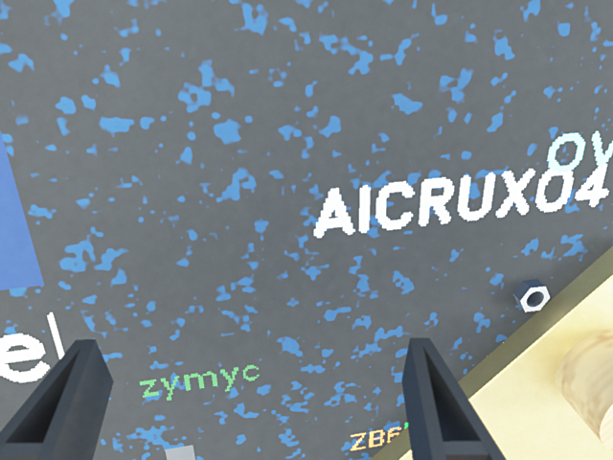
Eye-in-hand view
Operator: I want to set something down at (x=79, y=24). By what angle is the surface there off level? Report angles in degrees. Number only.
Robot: 0
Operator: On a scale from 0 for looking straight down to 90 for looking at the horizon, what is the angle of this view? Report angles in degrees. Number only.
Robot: 29
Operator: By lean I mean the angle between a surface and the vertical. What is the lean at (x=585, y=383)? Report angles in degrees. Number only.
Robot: 0
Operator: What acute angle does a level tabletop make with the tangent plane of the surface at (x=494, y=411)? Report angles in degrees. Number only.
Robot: 0
